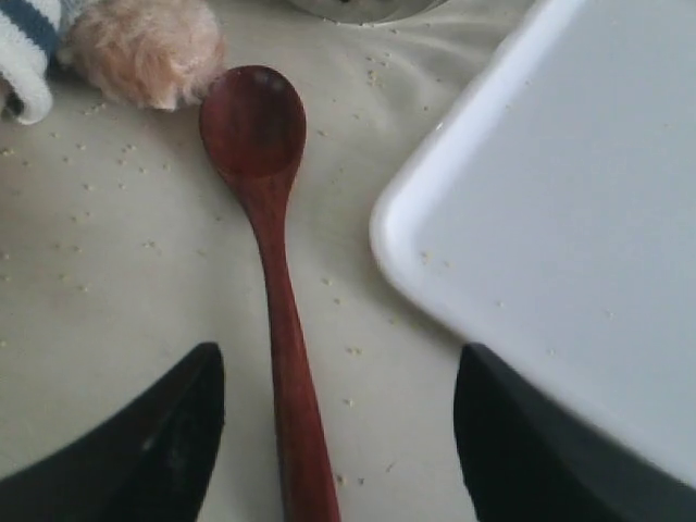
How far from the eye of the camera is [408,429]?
17.4cm

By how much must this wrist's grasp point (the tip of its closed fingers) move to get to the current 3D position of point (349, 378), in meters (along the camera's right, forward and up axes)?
(0.002, 0.060, -0.015)

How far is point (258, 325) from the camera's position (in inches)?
7.32

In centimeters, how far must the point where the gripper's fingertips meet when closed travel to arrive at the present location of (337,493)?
6.2

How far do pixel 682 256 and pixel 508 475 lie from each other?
168mm

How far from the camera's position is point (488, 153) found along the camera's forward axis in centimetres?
23.2

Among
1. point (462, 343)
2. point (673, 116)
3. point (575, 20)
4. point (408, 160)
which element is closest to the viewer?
point (462, 343)

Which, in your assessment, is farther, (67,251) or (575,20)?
(575,20)

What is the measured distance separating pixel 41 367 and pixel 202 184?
84 millimetres

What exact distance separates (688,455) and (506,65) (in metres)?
0.17

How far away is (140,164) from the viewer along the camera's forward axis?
8.42 inches

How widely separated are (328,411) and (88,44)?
0.15 meters

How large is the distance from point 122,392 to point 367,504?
0.08 m

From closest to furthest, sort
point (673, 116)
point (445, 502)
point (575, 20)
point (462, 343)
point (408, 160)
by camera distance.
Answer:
point (445, 502), point (462, 343), point (408, 160), point (673, 116), point (575, 20)

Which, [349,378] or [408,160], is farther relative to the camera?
[408,160]

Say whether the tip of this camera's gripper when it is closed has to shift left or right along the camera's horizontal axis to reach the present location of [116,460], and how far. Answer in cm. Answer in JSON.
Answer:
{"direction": "left", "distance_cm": 3.0}

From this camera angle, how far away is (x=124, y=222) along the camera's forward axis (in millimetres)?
201

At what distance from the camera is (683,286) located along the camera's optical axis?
20.9cm

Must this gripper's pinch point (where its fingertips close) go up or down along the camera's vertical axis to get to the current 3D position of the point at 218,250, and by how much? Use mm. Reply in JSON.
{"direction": "up", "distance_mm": 27}

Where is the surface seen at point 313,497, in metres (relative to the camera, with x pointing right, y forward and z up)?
(-0.009, 0.159, -0.076)

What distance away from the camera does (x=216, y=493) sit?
6.28 inches

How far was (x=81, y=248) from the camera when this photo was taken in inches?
7.64

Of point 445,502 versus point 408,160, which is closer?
point 445,502

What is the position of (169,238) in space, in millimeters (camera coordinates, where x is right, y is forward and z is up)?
(-65, 199, 0)

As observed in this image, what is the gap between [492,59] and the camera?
25.6cm

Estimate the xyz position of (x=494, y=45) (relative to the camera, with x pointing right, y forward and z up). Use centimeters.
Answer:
(7.4, 26.7, 9.6)
